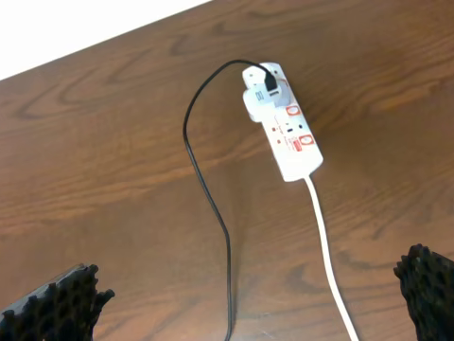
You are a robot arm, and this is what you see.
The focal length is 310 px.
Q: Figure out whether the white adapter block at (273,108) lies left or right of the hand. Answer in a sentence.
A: From the hand's current position, the white adapter block at (273,108) is to the right.
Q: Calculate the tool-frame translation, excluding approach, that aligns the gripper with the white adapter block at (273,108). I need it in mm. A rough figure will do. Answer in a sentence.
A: Aligning the claw with the white adapter block at (273,108) in the gripper's own frame takes 51 mm to the right and 39 mm down.
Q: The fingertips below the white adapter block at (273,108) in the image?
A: Yes.
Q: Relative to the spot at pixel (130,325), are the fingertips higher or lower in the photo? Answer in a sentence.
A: In the photo, the fingertips appear higher than the spot at pixel (130,325).
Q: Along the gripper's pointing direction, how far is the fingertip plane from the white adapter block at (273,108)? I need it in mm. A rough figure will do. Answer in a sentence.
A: Along the gripper's pointing direction, the white adapter block at (273,108) lies ahead of the fingertips by 392 mm.
